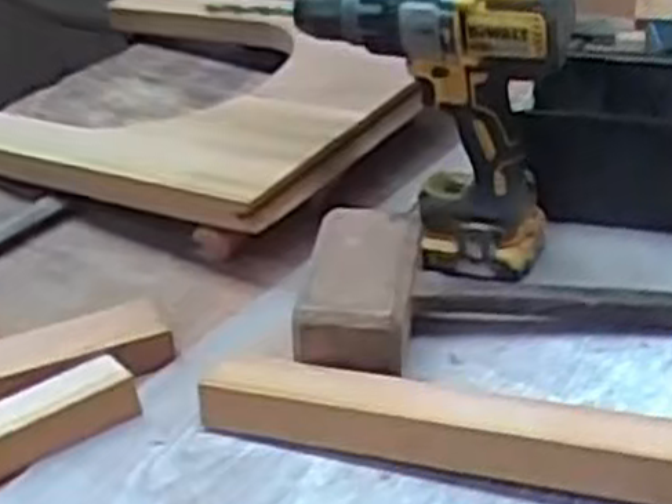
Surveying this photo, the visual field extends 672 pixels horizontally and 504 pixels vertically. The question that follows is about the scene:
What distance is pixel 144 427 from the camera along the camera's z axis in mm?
773

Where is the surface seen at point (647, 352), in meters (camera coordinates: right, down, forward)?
(0.223, 0.072, 0.778)

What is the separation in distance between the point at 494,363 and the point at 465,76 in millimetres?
208

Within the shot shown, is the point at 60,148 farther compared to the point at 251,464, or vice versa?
the point at 60,148

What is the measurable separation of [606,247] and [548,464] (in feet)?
0.937

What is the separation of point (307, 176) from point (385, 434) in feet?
0.878

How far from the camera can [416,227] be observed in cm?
84.0

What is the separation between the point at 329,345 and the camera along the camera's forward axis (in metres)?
0.759

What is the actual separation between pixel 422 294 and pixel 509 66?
0.179 meters

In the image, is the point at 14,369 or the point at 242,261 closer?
the point at 14,369

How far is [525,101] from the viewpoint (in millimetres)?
989

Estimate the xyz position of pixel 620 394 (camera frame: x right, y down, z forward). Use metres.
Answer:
(0.194, 0.097, 0.743)

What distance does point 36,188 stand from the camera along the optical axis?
3.501ft

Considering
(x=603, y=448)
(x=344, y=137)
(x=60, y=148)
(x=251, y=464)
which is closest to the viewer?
(x=603, y=448)

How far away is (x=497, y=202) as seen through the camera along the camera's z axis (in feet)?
2.820

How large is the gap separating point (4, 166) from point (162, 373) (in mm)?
381

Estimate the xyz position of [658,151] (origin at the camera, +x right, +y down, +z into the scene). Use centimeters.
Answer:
(25.9, -8.1, 87.3)

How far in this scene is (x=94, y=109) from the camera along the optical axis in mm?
1253

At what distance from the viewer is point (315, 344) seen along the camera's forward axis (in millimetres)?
759

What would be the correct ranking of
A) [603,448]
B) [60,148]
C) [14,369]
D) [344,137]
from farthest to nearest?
[60,148] > [344,137] > [14,369] > [603,448]

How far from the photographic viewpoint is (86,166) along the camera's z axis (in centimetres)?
99.0

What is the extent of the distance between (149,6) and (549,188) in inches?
29.07

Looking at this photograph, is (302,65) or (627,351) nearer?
(627,351)
